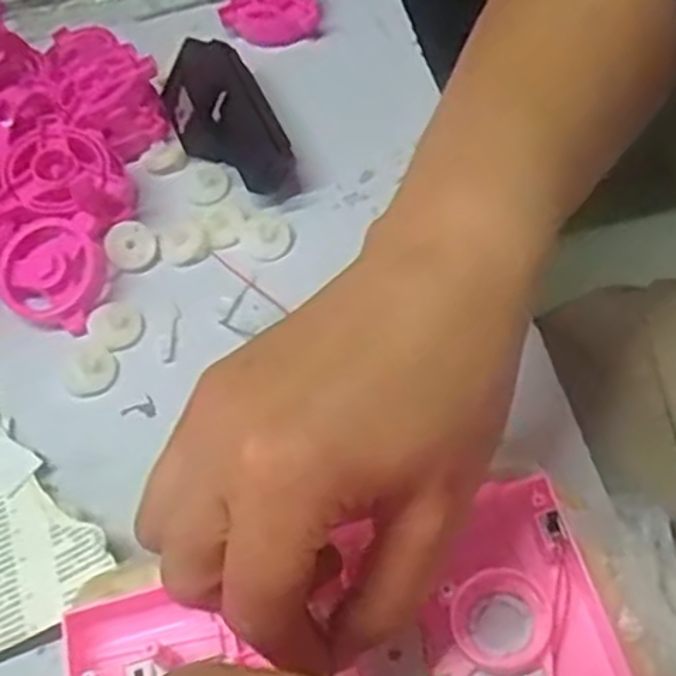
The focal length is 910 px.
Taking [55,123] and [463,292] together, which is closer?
[463,292]

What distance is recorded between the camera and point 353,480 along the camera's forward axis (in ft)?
0.716

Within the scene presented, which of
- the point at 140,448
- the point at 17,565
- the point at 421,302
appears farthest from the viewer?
the point at 140,448

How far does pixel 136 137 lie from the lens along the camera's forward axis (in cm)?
46.3

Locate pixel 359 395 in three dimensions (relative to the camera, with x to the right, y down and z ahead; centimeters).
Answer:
(0.5, 1.4, 22.2)

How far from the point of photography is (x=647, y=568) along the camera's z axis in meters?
0.283

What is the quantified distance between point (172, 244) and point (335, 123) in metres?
0.110

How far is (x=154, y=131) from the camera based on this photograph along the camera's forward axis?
0.464 meters

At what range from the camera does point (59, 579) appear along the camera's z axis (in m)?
0.330

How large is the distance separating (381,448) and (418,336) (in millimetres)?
31

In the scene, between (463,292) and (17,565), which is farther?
(17,565)

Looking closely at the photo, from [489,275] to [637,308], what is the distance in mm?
252

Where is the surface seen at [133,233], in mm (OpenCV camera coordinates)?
(-96, -49, 433)

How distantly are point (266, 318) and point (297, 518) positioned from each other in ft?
0.653

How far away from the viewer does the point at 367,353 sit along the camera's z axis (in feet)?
0.745

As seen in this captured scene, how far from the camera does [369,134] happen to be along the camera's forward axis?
0.465 metres

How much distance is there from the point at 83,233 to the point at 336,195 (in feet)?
0.388

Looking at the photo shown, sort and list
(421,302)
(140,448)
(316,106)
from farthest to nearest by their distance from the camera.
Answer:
1. (316,106)
2. (140,448)
3. (421,302)

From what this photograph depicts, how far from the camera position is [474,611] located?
284mm

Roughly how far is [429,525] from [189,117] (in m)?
0.288

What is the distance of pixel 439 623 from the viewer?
278 millimetres

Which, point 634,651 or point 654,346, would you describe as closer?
point 634,651

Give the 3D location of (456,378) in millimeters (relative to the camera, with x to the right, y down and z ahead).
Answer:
(30, 10, 231)
